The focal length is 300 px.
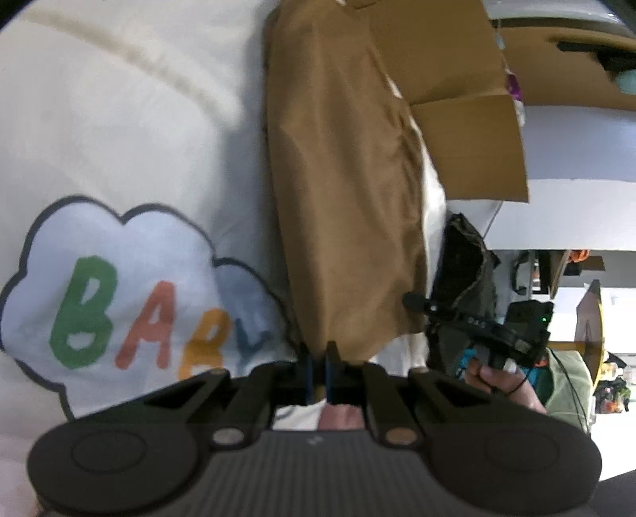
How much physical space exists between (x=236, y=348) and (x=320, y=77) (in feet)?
0.662

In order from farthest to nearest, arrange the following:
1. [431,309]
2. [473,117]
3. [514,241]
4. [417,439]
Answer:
[514,241]
[473,117]
[431,309]
[417,439]

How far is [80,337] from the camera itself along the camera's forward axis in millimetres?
88

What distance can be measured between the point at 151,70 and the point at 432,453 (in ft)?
0.614

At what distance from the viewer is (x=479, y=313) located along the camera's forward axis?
45.9 cm

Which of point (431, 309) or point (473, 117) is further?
point (473, 117)

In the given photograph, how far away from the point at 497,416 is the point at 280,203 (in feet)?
0.469

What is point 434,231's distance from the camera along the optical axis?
47.9 centimetres

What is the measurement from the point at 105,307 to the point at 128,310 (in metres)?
0.011

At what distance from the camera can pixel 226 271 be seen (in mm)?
153

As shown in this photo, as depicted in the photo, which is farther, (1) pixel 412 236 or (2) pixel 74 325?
(1) pixel 412 236

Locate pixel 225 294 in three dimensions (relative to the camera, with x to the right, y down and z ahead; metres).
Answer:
(-0.048, 0.007, 0.152)

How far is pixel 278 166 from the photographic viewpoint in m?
0.159

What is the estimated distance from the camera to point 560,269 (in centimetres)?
73.5

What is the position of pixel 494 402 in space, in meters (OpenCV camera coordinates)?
(0.050, 0.034, 0.066)

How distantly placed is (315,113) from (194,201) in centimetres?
11.2

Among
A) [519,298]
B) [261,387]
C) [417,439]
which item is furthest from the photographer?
[519,298]

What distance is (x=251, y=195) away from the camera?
0.545 feet

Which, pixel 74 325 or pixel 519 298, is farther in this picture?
pixel 519 298

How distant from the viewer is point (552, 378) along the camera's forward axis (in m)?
0.481

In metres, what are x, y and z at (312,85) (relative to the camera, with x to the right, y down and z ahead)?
(-0.002, -0.141, 0.178)

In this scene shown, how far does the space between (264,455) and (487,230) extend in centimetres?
73.2

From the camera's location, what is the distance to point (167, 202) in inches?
4.80
